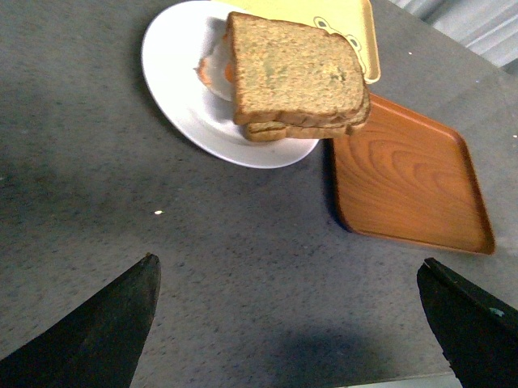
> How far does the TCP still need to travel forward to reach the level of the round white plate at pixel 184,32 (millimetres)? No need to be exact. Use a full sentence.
In the gripper's forward direction, the gap from the tips to the round white plate at pixel 184,32 measures 287 mm.
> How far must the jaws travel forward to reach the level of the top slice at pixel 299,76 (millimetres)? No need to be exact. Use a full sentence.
To be level with the top slice at pixel 299,76, the gripper must still advance 256 mm.
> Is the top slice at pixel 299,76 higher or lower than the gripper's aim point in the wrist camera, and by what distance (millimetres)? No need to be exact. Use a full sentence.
The vertical component of the top slice at pixel 299,76's offset from the gripper axis, in the wrist image, is 16 mm up.
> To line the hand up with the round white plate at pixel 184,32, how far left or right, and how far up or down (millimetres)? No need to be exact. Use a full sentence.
Lining up the fingers on the round white plate at pixel 184,32 means moving them 84 mm left and 53 mm up.
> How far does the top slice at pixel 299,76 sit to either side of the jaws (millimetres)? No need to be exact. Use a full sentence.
To line the gripper up with the top slice at pixel 299,76, it needs to move 32 mm right.
